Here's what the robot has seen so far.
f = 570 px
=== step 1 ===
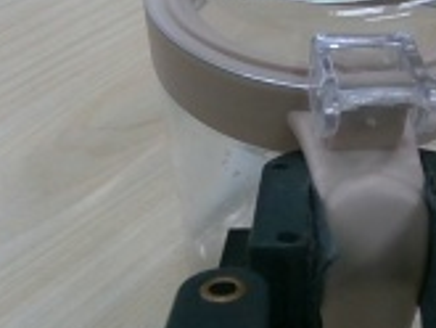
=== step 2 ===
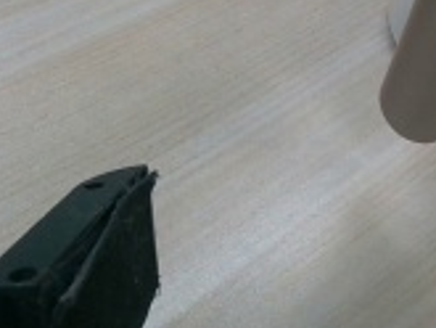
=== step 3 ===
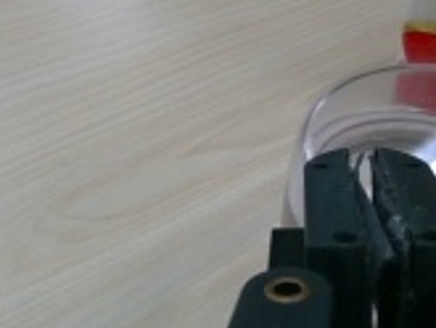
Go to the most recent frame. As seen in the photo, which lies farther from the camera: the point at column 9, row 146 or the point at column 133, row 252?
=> The point at column 9, row 146
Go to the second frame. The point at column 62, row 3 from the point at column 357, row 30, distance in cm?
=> Approx. 8.7 cm
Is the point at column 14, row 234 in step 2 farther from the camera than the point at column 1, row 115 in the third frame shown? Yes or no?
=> No
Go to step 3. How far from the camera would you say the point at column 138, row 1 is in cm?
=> Approx. 44.0 cm
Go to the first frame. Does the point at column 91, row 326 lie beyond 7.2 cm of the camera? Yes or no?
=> Yes
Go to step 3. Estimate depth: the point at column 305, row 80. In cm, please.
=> Approx. 36.5 cm
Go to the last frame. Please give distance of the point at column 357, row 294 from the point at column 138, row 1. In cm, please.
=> Approx. 39.5 cm
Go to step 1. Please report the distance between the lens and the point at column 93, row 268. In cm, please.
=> Approx. 18.6 cm
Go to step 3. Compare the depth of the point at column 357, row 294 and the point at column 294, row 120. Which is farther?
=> The point at column 294, row 120
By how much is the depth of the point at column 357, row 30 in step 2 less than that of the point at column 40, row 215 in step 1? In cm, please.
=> 3.0 cm
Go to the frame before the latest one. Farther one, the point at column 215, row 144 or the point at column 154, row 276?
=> The point at column 215, row 144
